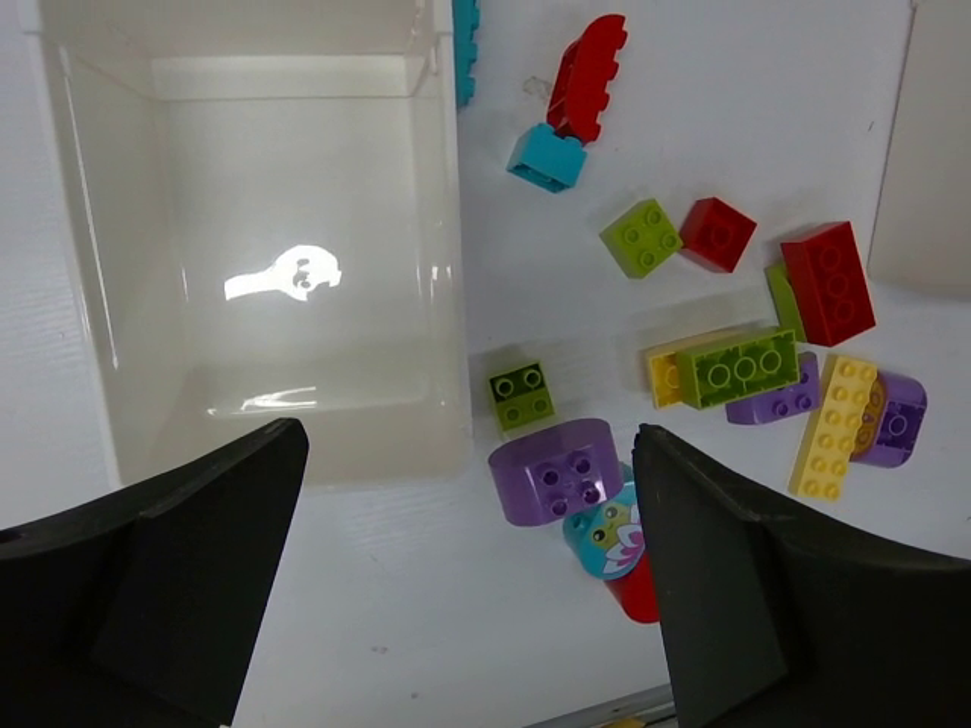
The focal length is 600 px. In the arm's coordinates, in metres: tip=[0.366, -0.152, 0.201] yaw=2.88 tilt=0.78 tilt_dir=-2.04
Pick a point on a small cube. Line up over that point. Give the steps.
Small cube: pixel (548, 160)
Spot straight below the gripper: (407, 356)
Gap right in the picture ≈ 0.068 m
Gap up in the picture ≈ 0.103 m
Picture right, in the arm's axes = (cos(yaw), sin(yaw)) = (cos(2.88), sin(2.88)) = (-0.966, 0.259)
Picture up, in the arm's axes = (-sin(yaw), cos(yaw)) = (-0.259, -0.966)
Move = gap right · picture right + gap up · picture up = 0.068 · (-0.966, 0.259) + 0.103 · (-0.259, -0.966) = (-0.092, -0.082) m
New position = tip + move = (0.366, -0.152) + (-0.092, -0.082) = (0.274, -0.234) m
Length of the move = √((-0.092)² + (-0.082)²) = 0.123 m
Lined up before moving (within 0.02 m)? 0.123 ≥ 0.02, so no
